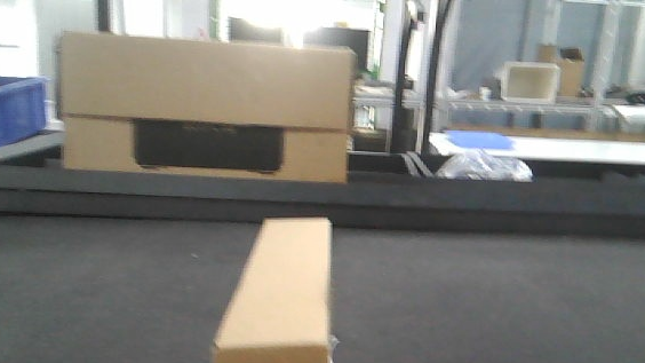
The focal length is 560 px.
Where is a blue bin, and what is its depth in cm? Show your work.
Pixel: (16, 97)
Opposite edges: (18, 78), (18, 140)
Apparent span = 140 − 78 = 62 px
Real span ≈ 18.2 cm
Depth = focal length × real span ÷ apparent span = 560 × 18.2 ÷ 62 = 164.4 cm
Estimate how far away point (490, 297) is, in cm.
72.2
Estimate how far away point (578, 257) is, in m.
0.890
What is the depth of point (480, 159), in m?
1.799
